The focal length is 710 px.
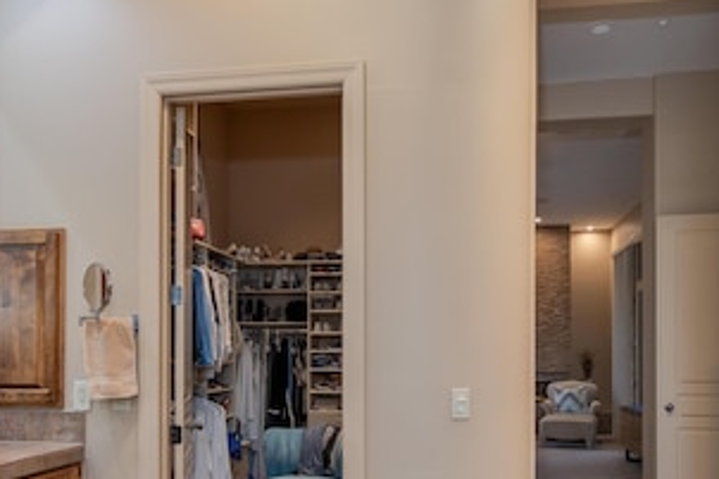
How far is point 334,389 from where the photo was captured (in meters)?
5.78

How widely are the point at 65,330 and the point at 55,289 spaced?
19 cm

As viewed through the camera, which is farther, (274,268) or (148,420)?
(274,268)

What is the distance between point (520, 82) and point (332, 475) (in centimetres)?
290

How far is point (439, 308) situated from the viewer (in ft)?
9.63

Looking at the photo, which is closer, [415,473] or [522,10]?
[415,473]

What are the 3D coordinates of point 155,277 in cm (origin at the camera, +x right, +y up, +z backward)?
(-89, -18, -309)

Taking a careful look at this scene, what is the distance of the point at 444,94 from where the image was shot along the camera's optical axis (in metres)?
3.08

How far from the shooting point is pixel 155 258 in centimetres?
310

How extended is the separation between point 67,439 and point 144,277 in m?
0.80

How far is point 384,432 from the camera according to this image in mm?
2862

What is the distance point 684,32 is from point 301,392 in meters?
3.89

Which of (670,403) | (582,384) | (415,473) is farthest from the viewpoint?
(582,384)

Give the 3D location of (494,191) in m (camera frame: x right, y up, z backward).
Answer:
(0.58, 0.19, -3.12)

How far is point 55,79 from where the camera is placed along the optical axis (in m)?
3.30

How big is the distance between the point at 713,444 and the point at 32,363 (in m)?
4.95

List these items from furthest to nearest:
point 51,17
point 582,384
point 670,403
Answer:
point 582,384
point 670,403
point 51,17

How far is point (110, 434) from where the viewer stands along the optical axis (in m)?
3.02

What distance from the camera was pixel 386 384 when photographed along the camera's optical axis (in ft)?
9.49

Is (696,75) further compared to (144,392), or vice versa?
(696,75)

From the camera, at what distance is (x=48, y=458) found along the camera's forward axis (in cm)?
276

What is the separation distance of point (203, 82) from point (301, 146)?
3.61 meters

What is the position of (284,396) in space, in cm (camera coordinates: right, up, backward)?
(-64, -135, -585)
